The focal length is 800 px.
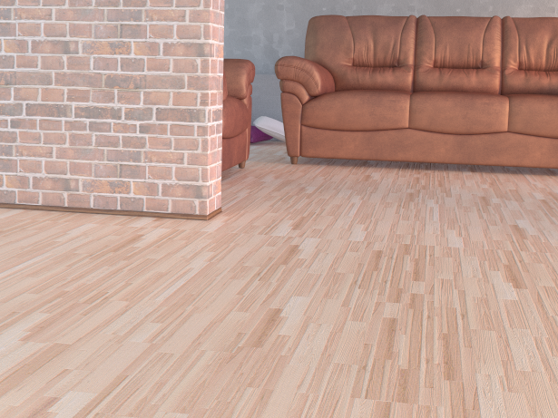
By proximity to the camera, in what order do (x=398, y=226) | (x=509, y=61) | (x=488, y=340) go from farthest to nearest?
(x=509, y=61) > (x=398, y=226) > (x=488, y=340)

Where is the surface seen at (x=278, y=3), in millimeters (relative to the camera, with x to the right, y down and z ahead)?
(-7, -1672, 6443)

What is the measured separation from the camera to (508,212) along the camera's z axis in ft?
11.0

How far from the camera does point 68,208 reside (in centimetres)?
310

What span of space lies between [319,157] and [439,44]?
47.3 inches

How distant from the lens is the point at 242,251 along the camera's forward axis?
2508 millimetres

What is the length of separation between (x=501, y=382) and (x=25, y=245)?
158 cm

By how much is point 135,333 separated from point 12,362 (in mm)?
273

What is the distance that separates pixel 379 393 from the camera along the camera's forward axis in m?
1.44

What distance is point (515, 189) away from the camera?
13.3 feet

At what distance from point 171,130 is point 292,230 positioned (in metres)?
0.59

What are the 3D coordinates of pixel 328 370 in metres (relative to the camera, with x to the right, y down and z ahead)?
(0.09, 0.30, 1.54)

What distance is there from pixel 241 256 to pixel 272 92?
4090 mm

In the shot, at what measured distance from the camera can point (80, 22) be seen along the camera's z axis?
2.98 m

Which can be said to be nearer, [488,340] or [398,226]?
[488,340]

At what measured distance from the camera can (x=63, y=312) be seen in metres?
1.85

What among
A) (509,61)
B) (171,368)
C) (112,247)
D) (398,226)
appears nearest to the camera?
(171,368)

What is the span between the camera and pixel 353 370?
1541mm

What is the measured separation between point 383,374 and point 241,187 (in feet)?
7.94

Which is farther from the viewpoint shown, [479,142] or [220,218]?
[479,142]

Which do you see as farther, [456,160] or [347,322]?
[456,160]

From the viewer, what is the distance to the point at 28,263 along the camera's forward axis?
229 cm

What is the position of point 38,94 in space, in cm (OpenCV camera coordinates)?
(-92, -44, 306)
